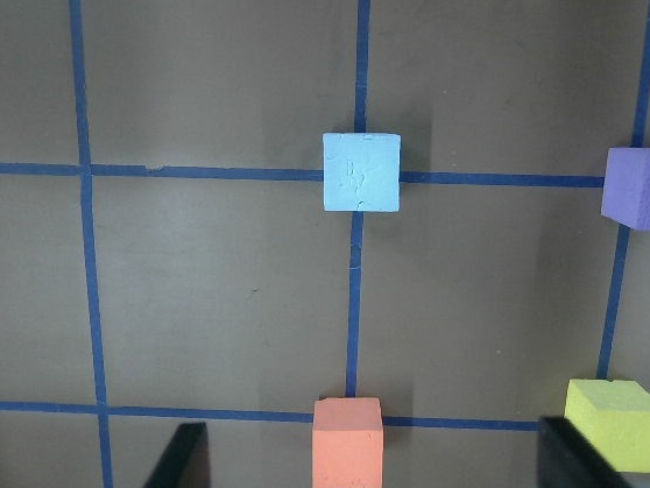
Give the depth of the surface at (577, 151) relative to the camera. Measure in centimetres. -> around 46.0 centimetres
What's the camera's distance to the surface at (12, 278) (centimetres)? -> around 51.3 centimetres
distance from camera to the surface at (61, 197) (centimetres)? -> around 49.1 centimetres
The surface at (181, 8) vs the surface at (459, 390): is the first one nearer the camera? -> yes
At what distance from the camera does the surface at (596, 366) appear (centimetres)? -> around 50.6 centimetres
Estimate the real-world distance between the surface at (12, 278) and the surface at (227, 393). Measure in centimetres. -> around 23.0 centimetres
Give the 3D distance separating the surface at (181, 8) and the surface at (596, 366). Measure in centimetres. -> around 49.3 centimetres
